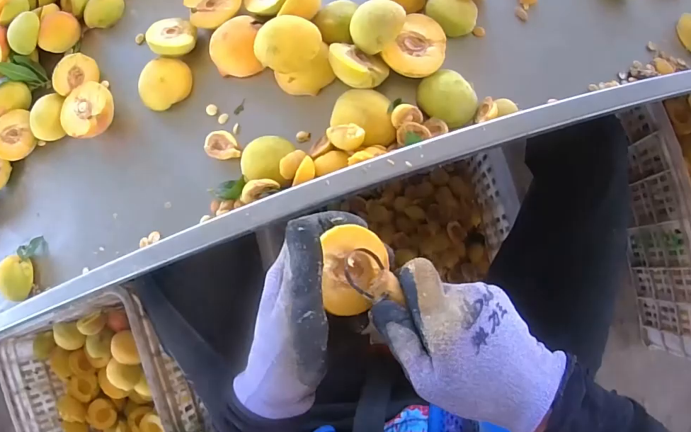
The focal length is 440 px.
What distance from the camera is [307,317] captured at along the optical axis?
256 millimetres

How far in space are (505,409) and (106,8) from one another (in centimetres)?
62.5

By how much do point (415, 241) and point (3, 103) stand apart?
0.65 meters

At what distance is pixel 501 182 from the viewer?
1.904ft

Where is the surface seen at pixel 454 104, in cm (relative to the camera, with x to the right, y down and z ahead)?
(10.7, -10.8, 40.0)

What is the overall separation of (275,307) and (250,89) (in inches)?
10.96

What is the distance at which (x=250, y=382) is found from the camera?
0.28 meters

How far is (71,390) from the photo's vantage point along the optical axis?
2.205 feet

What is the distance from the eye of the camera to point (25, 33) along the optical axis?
43.2 centimetres

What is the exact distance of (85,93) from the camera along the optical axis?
0.43 meters

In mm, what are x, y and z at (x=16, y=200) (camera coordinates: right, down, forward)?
(-440, -40, 467)

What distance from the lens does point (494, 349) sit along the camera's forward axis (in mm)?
247

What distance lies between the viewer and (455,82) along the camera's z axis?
0.40m

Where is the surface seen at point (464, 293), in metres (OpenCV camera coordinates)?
(0.076, 0.046, 0.263)

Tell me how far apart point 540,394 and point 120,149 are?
0.48m

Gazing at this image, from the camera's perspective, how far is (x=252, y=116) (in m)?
0.45
